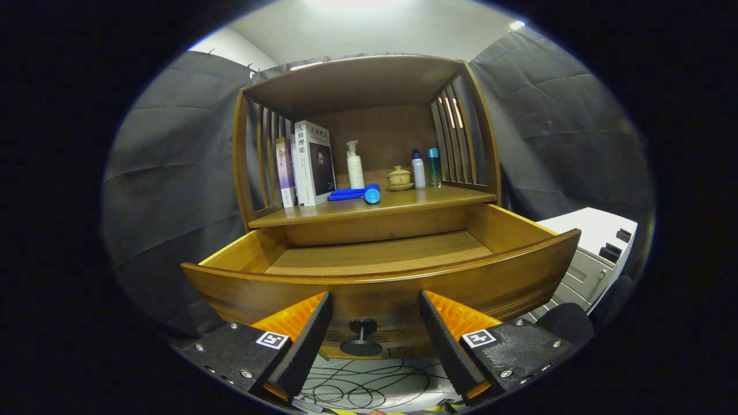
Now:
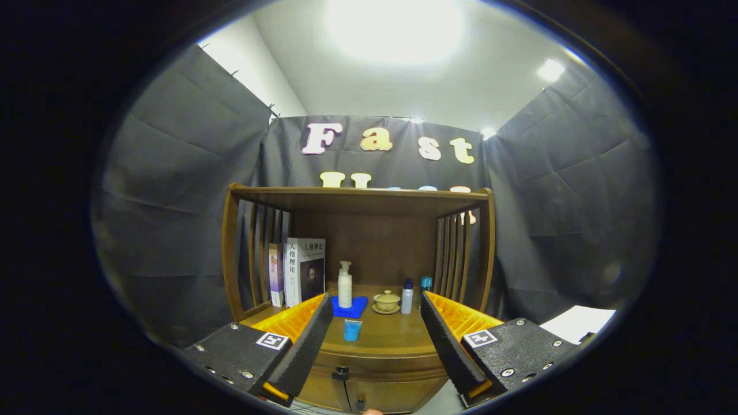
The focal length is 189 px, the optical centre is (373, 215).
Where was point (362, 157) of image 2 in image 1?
hidden
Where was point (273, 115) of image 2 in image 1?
[252, 72]
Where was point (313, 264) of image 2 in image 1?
[321, 149]
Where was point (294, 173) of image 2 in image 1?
hidden
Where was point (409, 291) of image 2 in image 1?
[419, 161]
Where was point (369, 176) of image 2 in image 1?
hidden
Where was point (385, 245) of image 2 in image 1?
[386, 131]
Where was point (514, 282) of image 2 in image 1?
[518, 182]
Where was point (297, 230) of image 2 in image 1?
hidden
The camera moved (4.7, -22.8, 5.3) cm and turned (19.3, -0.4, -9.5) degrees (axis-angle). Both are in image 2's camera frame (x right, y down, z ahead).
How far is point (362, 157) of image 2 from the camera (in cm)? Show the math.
In image 1: hidden, so can't triangulate
Depth ≈ 121.6 cm
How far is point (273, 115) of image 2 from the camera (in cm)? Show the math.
In image 1: (252, 72)
Lens distortion: too large to triangulate
Depth ≈ 122.4 cm
